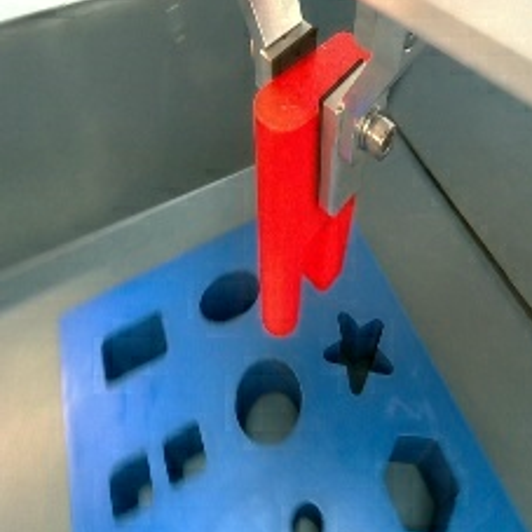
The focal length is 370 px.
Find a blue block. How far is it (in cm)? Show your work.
Position in the image: (160, 394)
Opposite edges: (64, 383), (441, 383)
Size in the image = 441 - 64 = 377 px
Real size ≈ 25.0 cm
Distance = focal length · real size / size in the image = 370 · 25.0 / 377 = 24.5 cm
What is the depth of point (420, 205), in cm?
37.5
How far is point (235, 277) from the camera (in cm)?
28.6
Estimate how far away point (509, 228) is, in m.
0.33
